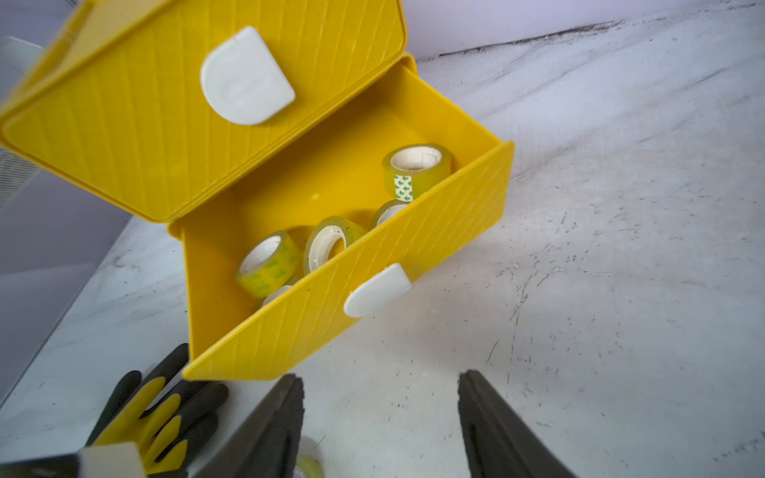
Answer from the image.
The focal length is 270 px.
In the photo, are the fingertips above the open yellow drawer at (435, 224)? no
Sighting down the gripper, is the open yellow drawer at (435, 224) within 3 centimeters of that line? no
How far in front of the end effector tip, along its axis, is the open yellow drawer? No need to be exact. about 6 centimeters
